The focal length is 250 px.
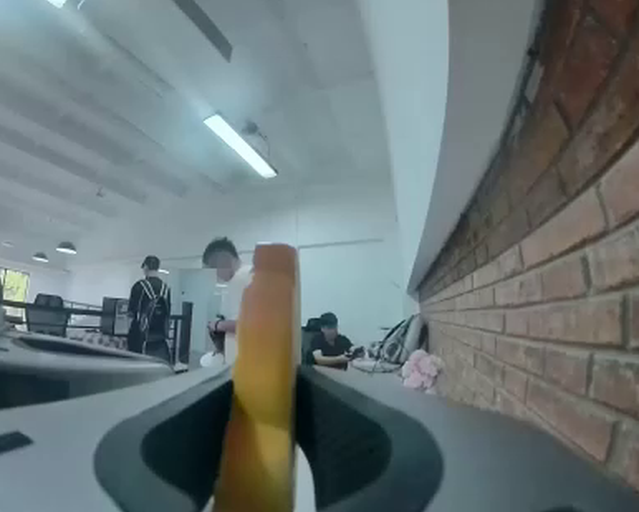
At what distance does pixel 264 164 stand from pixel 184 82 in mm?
1238

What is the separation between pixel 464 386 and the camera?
0.805 meters

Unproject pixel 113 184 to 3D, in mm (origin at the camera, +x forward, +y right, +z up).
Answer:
(3441, -3603, 1259)

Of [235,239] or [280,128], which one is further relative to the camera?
[235,239]

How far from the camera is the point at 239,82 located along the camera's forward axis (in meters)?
1.928

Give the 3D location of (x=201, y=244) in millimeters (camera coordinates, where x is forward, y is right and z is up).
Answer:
(4201, -2131, 203)

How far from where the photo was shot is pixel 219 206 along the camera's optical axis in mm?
4241

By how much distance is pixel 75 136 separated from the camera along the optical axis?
2.171 m

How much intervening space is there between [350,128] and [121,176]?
12.339 feet

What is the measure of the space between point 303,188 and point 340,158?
0.837 m

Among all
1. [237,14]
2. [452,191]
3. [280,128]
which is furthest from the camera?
[280,128]

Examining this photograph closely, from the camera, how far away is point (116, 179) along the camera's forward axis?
3440 millimetres

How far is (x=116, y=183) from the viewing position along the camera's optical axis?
3.482 metres

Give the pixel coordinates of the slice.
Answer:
(260, 388)

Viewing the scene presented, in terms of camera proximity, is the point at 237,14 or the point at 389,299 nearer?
the point at 237,14

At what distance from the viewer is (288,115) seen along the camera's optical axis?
2.430m

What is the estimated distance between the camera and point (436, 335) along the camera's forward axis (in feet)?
5.217

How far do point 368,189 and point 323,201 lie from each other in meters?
0.679
